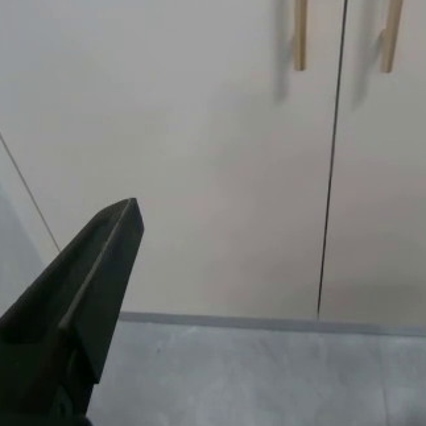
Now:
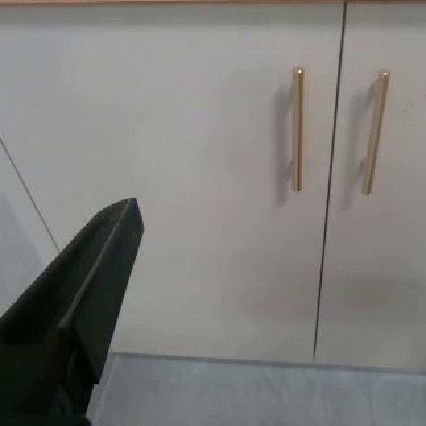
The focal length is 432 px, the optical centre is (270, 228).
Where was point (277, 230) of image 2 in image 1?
[276, 137]
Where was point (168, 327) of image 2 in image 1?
[151, 276]
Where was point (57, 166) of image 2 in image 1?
[8, 48]
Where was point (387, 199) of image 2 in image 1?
[409, 89]
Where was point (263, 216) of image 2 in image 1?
[258, 117]
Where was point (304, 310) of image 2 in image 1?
[307, 250]
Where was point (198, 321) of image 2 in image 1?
[185, 266]
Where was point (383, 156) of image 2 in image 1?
[406, 23]
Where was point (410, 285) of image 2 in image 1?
out of view
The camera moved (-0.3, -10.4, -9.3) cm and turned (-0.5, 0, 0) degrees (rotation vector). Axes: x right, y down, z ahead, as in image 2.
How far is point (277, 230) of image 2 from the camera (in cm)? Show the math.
Match in image 1: (276, 137)
Lens distortion: small
Corrected for the turn = (276, 137) rotated by (0.5, 0, 0) degrees = (276, 133)
Disparity in y = 133 - 230 = -97 px
Pixels from centre = 133 - 228 = -95 px
Depth = (focal length * move down - pixels from centre * move ahead) / disparity = (432 * (-10.4) - (-95) * (-9.3)) / (-97) = (-4492.8 - 883.5) / (-97) = -5376.3 / (-97) = 55.4 cm
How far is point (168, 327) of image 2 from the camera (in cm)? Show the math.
Match in image 1: (151, 276)
Lens distortion: small
Corrected for the turn = (151, 276) rotated by (0.5, 0, 0) degrees = (151, 272)
Disparity in y = 272 - 327 = -55 px
Pixels from centre = 272 - 228 = 44 px
Depth = (focal length * move down - pixels from centre * move ahead) / disparity = (432 * (-10.4) - 44 * (-9.3)) / (-55) = (-4492.8 - (-409.2)) / (-55) = -4083.6 / (-55) = 74.2 cm
